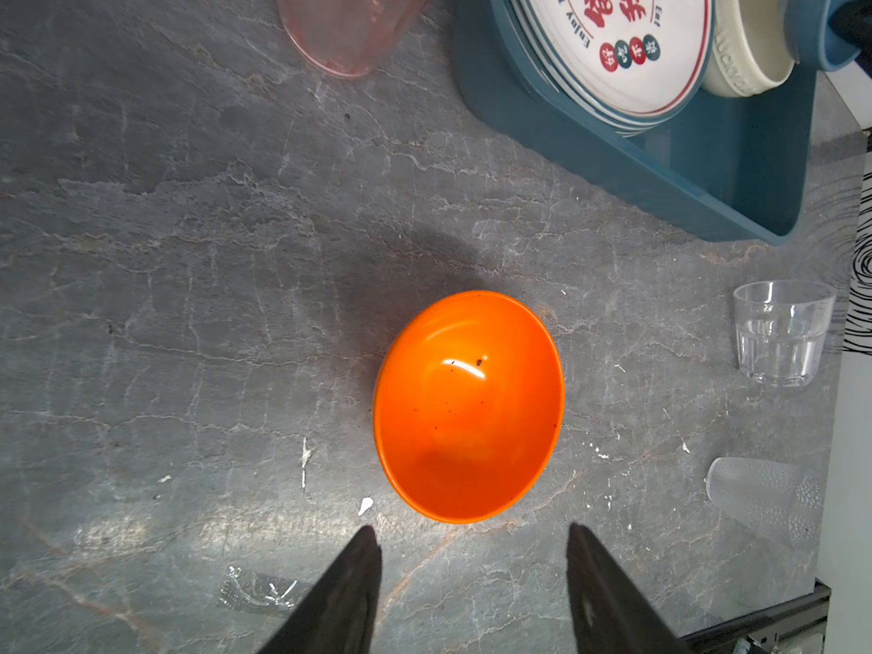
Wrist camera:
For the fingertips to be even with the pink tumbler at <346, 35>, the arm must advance 5 inches.
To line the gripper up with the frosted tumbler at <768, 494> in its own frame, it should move 11 inches right and 8 inches down.
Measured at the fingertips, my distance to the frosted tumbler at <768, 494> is 15 inches.
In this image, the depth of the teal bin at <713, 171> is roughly 15 inches.
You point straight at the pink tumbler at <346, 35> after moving 2 inches left and 5 inches up.
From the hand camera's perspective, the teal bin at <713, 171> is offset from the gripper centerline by 2 inches up.
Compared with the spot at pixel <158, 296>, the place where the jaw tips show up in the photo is lower.
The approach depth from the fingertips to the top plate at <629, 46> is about 11 inches.
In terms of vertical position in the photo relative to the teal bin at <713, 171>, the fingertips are further down.
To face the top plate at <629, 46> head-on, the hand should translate 5 inches right and 6 inches up.
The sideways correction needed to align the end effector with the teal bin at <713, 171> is 10 inches right.
